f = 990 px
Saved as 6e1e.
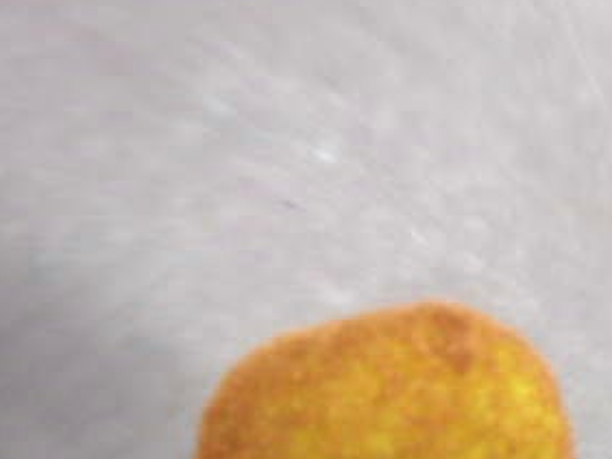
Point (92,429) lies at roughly 45.4 cm from the camera.
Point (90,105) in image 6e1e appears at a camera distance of 55.2 cm.
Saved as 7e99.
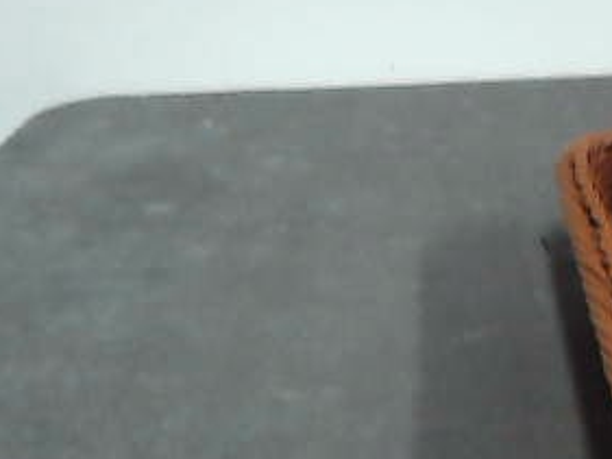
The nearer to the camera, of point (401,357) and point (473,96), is point (401,357).
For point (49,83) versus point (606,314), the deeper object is point (49,83).
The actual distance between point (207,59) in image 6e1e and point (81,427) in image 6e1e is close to 22.7 cm.
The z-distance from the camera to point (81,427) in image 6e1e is 45.4 cm.
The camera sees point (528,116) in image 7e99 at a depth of 64.5 cm.
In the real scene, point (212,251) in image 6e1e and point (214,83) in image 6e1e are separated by 10.9 cm, point to point.
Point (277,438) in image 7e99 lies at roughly 35.4 cm from the camera.
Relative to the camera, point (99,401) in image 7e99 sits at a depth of 38.7 cm.
